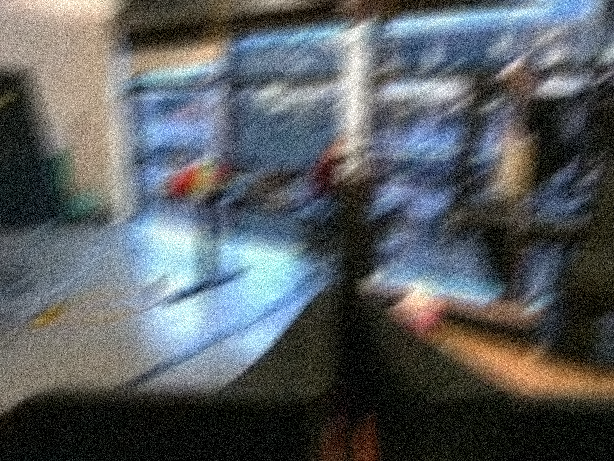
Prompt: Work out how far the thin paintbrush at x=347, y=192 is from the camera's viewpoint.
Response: 0.08m

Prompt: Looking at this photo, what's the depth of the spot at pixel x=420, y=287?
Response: 0.52m

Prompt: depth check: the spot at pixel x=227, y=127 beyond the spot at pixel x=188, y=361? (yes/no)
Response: Yes

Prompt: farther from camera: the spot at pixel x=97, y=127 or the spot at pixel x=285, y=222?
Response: The spot at pixel x=97, y=127

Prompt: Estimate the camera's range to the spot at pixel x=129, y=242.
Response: 4.22m

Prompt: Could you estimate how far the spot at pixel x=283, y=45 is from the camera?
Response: 3.89m

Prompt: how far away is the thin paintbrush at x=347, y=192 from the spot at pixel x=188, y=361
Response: 2.30m

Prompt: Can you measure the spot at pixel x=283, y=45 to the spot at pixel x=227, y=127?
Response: 1.01m

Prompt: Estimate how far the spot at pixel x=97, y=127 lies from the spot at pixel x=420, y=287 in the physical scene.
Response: 5.20m

